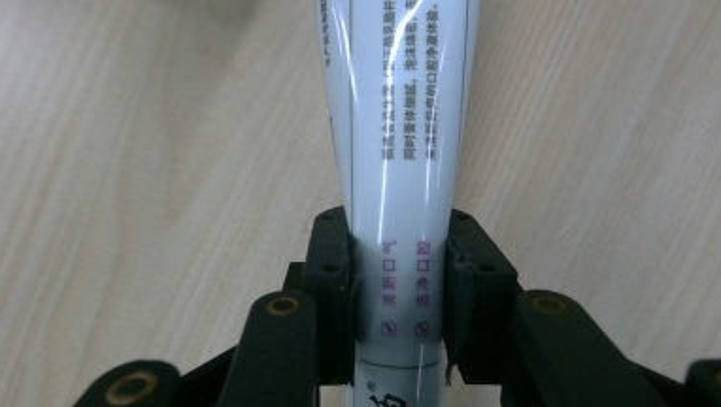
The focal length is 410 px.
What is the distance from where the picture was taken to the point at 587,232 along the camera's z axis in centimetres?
13.7

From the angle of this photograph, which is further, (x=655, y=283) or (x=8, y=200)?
(x=8, y=200)

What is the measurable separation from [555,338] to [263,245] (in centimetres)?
10.7

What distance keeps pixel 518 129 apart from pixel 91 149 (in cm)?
15.6

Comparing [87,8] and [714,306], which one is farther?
[87,8]

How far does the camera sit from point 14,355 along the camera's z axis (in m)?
0.153

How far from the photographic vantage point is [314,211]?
146 mm

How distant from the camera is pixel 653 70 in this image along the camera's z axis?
13.7cm

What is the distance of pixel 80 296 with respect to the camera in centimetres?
15.2

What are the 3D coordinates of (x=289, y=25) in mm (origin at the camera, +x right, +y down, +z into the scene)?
(-26, -65, 149)

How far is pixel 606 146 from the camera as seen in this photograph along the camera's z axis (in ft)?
0.452

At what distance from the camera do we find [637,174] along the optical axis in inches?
5.38

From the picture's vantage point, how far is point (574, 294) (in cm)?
13.7

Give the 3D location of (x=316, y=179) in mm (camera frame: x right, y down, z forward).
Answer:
(-16, -8, 146)

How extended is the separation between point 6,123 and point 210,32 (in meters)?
0.088

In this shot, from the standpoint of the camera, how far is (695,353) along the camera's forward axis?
13.3 cm

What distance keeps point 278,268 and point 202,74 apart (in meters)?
0.077

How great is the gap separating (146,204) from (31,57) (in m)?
0.074

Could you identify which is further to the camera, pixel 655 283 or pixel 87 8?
pixel 87 8

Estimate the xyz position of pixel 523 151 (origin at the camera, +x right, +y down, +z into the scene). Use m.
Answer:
(0.056, -0.018, 0.140)

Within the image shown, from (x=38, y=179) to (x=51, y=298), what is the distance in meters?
0.046
